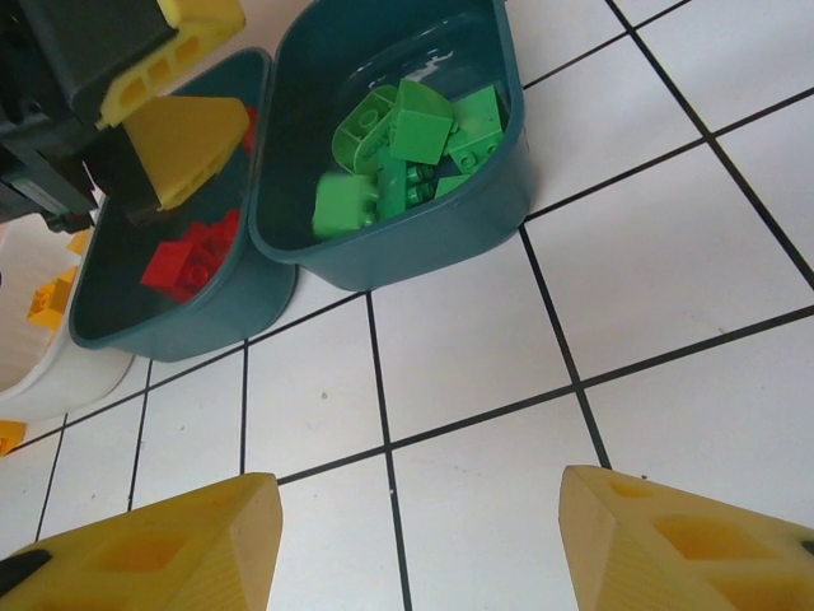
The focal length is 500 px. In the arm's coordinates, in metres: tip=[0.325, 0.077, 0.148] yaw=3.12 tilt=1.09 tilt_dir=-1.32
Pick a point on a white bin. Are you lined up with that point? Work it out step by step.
White bin: pixel (48, 378)
Where the gripper would land if it went straight down: (584, 561)
Gap right in the image: about -0.329 m
Gap up in the image: about 0.129 m
Image right, in the arm's axes = (cos(yaw), sin(yaw)) = (cos(3.12), sin(3.12)) = (-1.000, 0.022)
Image up, in the arm's axes = (-sin(yaw), cos(yaw)) = (-0.022, -1.000)
Move = gap right * image right + gap up * image up = -0.329 * (-1.000, 0.022) + 0.129 * (-0.022, -1.000) = (0.326, -0.136) m
New position = tip + move = (0.325, 0.077) + (0.326, -0.136) = (0.651, -0.059) m
Length of the move = sqrt(0.326^2 + (-0.136)^2) = 0.353 m
Lined up (within 0.02 m)? 0.353 >= 0.02, so no
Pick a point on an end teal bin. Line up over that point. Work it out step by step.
End teal bin: pixel (346, 47)
Where the gripper would land if it went straight down: (584, 561)
Gap right in the image: about -0.100 m
Gap up in the image: about 0.365 m
Image right, in the arm's axes = (cos(yaw), sin(yaw)) = (cos(3.12), sin(3.12)) = (-1.000, 0.022)
Image up, in the arm's axes = (-sin(yaw), cos(yaw)) = (-0.022, -1.000)
Move = gap right * image right + gap up * image up = -0.100 * (-1.000, 0.022) + 0.365 * (-0.022, -1.000) = (0.092, -0.367) m
New position = tip + move = (0.325, 0.077) + (0.092, -0.367) = (0.417, -0.290) m
Length of the move = sqrt(0.092^2 + (-0.367)^2) = 0.378 m
Lined up already (within 0.02 m)? 0.378 >= 0.02, so no
